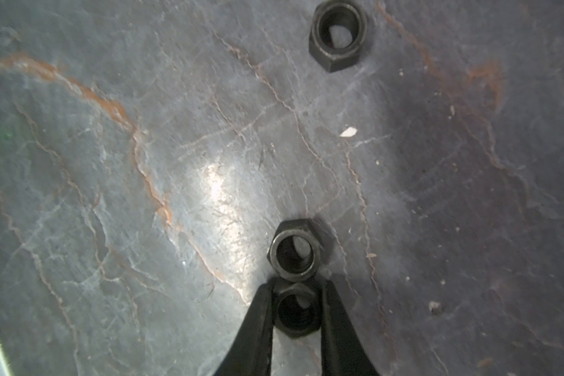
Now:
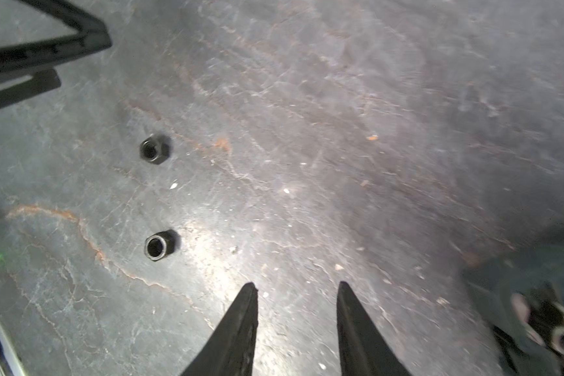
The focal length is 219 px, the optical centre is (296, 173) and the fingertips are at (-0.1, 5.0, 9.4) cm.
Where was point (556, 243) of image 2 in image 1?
out of view
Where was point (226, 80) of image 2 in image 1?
out of view
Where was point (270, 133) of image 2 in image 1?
out of view
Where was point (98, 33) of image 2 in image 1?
out of view
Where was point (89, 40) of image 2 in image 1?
out of view
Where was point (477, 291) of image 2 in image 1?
out of view
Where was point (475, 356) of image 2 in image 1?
out of view
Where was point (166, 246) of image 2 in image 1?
[310, 255]
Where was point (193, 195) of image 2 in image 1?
[387, 168]
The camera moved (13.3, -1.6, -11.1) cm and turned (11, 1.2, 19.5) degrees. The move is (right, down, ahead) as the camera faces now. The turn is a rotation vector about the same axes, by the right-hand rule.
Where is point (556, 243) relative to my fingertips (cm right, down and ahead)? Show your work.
Same point in image 1: out of view, so can't triangulate
Depth ≈ 17.4 cm
Right of the camera ≈ 20.7 cm
Down from the camera ≈ 5.2 cm
Offset = (right, down, depth) − fingertips = (20.7, 5.2, 17.4) − (-0.1, 5.0, 9.4) = (20.8, 0.2, 8.0) cm
Between the fingers? no
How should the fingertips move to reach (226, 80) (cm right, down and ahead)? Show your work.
Same point in image 1: out of view, so can't triangulate
Depth ≈ 21.5 cm
Right of the camera ≈ -6.8 cm
Down from the camera ≈ -8.6 cm
Offset = (right, down, depth) − fingertips = (-6.8, -8.6, 21.5) − (-0.1, 5.0, 9.4) = (-6.7, -13.6, 12.1) cm
Between the fingers? no
